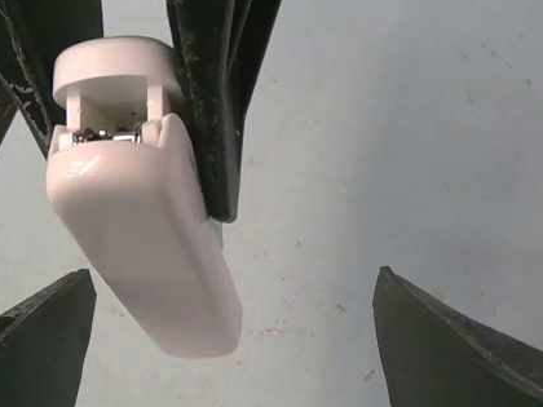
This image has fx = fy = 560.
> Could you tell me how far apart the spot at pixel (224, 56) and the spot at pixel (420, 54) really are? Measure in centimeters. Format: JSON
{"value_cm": 26.6}
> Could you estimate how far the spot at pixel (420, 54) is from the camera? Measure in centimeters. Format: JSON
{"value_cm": 35.2}
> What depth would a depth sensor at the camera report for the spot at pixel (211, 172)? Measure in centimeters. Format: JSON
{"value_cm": 12.9}
